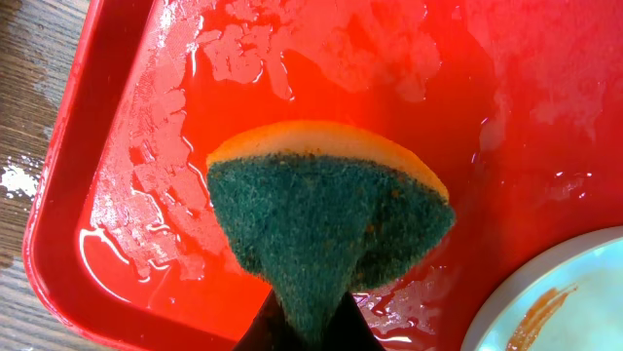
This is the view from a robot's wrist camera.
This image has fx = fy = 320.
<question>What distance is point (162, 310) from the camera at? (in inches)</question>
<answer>6.7 in</answer>
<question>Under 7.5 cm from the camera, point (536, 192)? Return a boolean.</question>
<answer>false</answer>
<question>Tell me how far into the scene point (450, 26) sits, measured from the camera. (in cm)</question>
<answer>14.0 cm</answer>
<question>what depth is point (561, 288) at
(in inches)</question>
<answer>7.1 in</answer>
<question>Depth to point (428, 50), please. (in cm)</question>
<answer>14.2 cm</answer>
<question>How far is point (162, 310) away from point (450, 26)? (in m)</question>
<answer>0.203 m</answer>
